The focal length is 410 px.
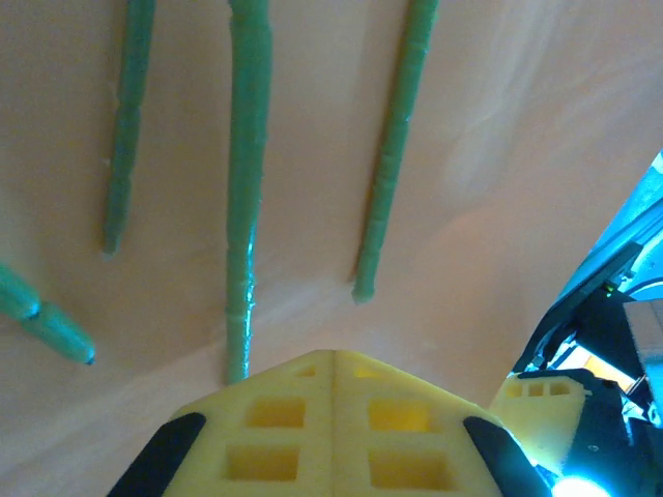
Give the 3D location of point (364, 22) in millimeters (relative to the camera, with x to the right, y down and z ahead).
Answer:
(7, -44, 79)

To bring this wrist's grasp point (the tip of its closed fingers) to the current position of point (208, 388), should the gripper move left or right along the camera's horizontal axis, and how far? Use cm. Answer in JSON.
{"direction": "left", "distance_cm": 3.2}

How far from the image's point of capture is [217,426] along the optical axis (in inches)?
2.43

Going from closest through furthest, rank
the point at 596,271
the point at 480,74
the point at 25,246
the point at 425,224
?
the point at 25,246 → the point at 480,74 → the point at 425,224 → the point at 596,271

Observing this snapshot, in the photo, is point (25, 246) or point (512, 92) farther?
point (512, 92)

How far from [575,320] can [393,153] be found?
0.333 meters

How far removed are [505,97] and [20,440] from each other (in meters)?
0.147

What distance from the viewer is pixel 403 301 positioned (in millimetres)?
147

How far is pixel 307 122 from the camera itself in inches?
3.24

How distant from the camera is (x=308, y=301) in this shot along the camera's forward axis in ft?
0.371

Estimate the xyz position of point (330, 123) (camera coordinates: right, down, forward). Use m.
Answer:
(0.000, -0.026, 0.087)

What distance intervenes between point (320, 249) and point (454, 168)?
5.2 centimetres

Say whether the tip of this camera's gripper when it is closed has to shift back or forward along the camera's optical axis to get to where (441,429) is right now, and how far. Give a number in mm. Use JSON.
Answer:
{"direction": "back", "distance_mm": 34}

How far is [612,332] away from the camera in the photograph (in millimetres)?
337

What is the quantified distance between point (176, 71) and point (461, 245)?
4.71 inches

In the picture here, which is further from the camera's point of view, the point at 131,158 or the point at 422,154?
the point at 422,154

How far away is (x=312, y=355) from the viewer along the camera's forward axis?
3.42 inches

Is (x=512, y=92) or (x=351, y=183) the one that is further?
(x=512, y=92)

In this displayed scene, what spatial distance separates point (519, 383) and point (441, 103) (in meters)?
0.191

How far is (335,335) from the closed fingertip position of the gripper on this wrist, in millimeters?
36

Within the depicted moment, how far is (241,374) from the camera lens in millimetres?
108

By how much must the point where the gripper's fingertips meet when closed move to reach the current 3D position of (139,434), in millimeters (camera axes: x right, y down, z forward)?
(-46, 15, 1)

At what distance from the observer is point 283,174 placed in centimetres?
8.5

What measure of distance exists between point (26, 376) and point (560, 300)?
365 millimetres

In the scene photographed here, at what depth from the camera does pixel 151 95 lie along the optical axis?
61 millimetres

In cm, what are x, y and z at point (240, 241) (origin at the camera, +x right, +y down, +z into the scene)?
(-1.9, -0.1, 8.7)

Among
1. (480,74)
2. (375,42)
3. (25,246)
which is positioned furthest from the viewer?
(480,74)
